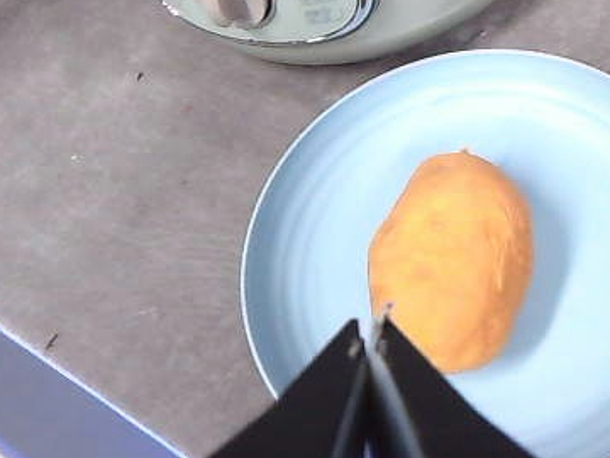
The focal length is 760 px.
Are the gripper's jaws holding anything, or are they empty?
empty
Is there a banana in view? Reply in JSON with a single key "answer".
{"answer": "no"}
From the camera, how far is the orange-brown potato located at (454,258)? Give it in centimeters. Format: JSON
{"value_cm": 28.3}
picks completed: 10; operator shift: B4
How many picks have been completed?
10 picks
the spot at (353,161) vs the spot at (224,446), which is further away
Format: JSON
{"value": "spot at (353,161)"}
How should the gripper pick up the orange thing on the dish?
grasp it gently across its narrower sides
